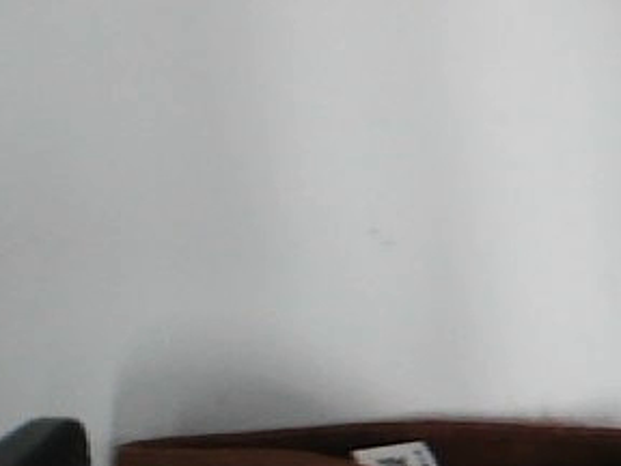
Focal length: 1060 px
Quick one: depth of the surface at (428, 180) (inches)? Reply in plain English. 12.5 inches from the camera.
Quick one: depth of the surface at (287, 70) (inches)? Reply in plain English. 12.2 inches from the camera.
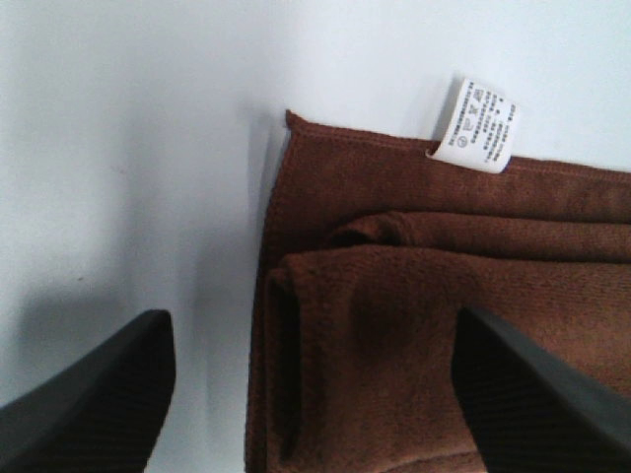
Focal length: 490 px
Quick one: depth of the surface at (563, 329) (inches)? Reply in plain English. 5.8 inches from the camera.
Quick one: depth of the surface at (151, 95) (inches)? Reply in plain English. 5.5 inches from the camera.
